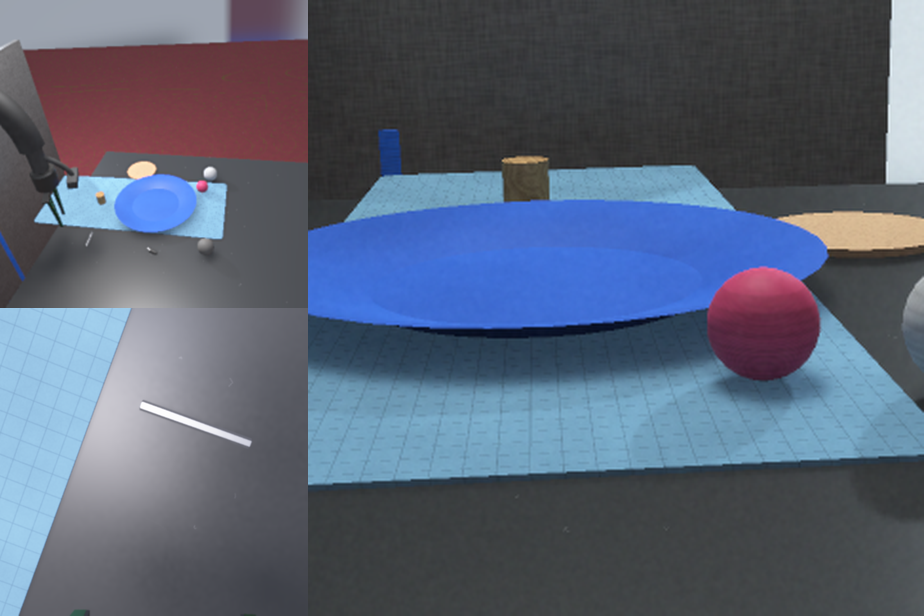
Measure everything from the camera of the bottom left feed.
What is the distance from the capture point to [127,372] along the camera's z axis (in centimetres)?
19.9

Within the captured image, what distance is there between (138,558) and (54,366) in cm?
9.5

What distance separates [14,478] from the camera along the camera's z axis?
8.04 inches

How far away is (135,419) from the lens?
201 mm

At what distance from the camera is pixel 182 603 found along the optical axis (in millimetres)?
210

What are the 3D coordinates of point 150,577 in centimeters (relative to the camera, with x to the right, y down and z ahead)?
(-0.2, 5.4, 20.9)

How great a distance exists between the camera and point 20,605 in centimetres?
21.1

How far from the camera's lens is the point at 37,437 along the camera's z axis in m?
0.202

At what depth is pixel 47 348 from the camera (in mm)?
197

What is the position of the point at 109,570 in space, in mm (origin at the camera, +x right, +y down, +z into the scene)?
(-21, 51, 209)

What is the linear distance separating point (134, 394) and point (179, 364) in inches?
0.93

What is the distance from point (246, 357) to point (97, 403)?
2.74 inches

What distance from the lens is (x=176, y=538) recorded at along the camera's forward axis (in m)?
0.207

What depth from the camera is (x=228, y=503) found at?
20.4 cm

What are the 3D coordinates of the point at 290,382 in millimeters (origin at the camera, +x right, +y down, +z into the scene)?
(61, -35, 197)
